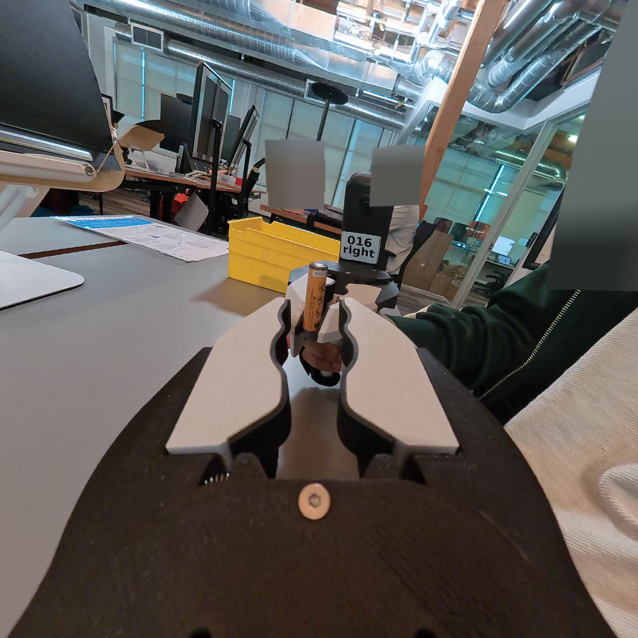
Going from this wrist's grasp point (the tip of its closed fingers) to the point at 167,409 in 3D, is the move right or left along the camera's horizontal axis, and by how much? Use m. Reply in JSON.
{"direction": "left", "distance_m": 0.039}

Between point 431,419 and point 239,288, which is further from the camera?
point 239,288

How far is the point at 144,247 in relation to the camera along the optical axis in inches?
21.02

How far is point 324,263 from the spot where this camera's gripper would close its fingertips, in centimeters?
13.0

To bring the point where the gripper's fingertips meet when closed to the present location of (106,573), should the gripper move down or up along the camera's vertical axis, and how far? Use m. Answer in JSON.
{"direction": "down", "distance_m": 0.049}

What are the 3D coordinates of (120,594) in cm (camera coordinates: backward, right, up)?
(-4.0, -2.9, -4.1)

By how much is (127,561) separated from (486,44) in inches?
134.88

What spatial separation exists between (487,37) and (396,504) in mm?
3415

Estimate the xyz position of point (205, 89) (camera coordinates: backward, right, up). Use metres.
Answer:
(-1.023, -0.435, 0.876)

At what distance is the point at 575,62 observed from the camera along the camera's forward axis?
8.982ft

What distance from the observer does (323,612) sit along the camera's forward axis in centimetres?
3.8

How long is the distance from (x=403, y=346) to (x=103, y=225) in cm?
72.5

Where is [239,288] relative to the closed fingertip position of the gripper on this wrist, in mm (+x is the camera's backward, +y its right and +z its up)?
(-337, -141, 45)

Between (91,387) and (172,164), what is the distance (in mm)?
5456

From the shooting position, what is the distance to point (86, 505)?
0.053 m

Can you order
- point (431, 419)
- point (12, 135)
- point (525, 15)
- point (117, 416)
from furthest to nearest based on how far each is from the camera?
point (525, 15)
point (12, 135)
point (117, 416)
point (431, 419)

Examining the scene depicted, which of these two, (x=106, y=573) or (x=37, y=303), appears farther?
(x=37, y=303)

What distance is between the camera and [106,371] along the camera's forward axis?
0.231 metres

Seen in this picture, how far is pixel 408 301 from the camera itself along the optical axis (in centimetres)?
360.9

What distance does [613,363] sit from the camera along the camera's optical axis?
0.813 feet

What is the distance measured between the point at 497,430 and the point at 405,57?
4.983 m

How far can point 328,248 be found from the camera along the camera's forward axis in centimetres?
65.9

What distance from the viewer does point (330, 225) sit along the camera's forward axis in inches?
69.31

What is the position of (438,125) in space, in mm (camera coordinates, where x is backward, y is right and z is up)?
(-2430, 1081, 1754)

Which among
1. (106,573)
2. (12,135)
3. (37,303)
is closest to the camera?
(106,573)

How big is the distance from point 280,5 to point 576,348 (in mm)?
5341

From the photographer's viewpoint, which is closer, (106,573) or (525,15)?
(106,573)
